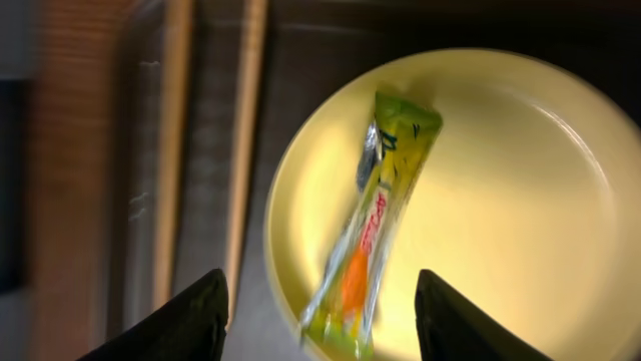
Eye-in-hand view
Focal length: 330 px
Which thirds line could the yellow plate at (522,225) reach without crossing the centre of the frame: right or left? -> Right
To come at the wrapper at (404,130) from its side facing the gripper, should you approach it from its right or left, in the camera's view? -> Left
